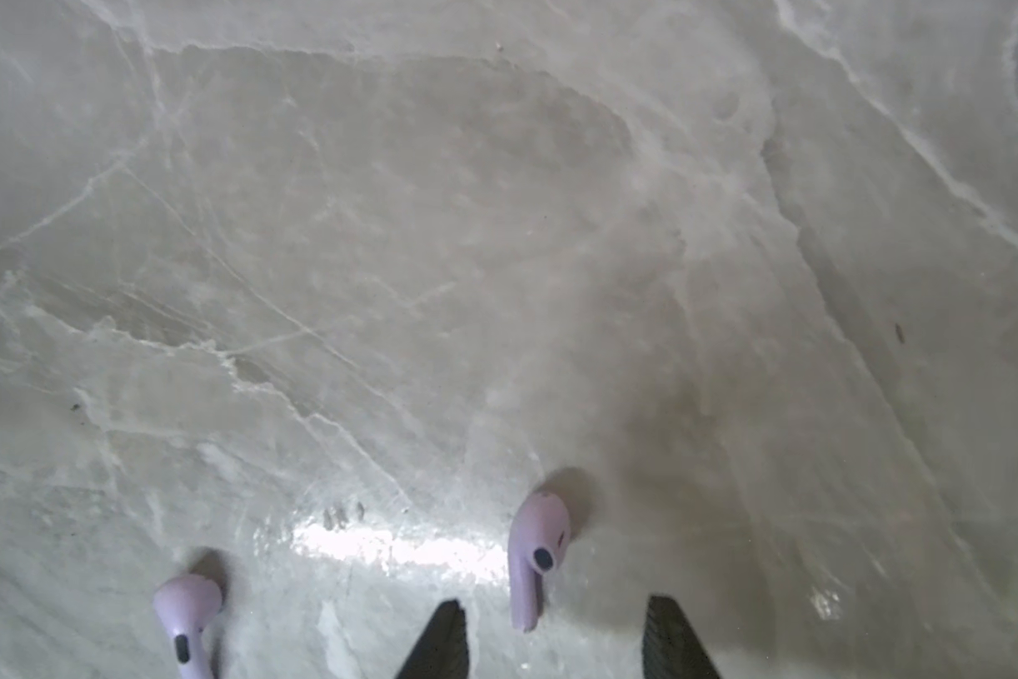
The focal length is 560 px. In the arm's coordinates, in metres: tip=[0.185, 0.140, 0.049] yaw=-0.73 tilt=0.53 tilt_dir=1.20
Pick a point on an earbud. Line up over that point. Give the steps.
Earbud: pixel (540, 532)
Where the gripper would land: (582, 543)
Gap right in the picture ≈ -0.009 m
Gap up in the picture ≈ 0.004 m
Picture right, in the arm's axes = (cos(yaw), sin(yaw)) = (cos(-0.73), sin(-0.73)) = (0.745, -0.667)
Picture up, in the arm's axes = (-sin(yaw), cos(yaw)) = (0.667, 0.745)
Move = gap right × picture right + gap up × picture up = -0.009 × (0.745, -0.667) + 0.004 × (0.667, 0.745) = (-0.004, 0.009) m
Goal = tip + move = (0.185, 0.140) + (-0.004, 0.009) = (0.181, 0.149) m
Distance to move = √((-0.004)² + 0.009²) = 0.010 m
Lined up before the move (within 0.02 m)? 0.010 < 0.02, so yes
